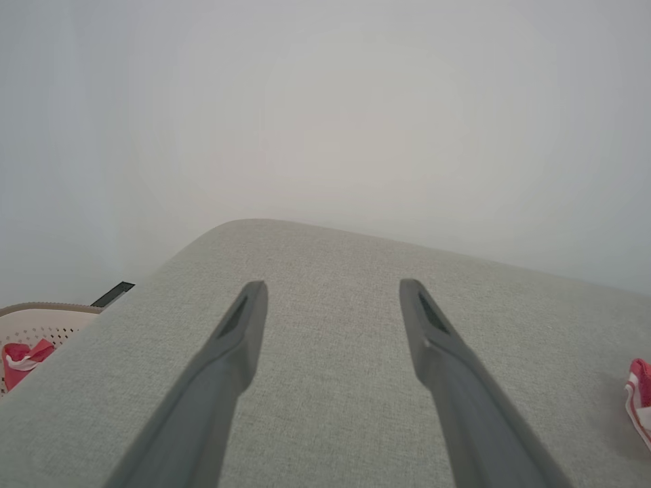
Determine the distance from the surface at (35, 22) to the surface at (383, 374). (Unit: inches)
28.9 inches.
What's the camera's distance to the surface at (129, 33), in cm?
55.5 centimetres.
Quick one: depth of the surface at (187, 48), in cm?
55.2 centimetres.
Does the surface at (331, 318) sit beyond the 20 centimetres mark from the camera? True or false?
True.
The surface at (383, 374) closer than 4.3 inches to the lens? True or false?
False.
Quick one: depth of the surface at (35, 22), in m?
0.513 metres.
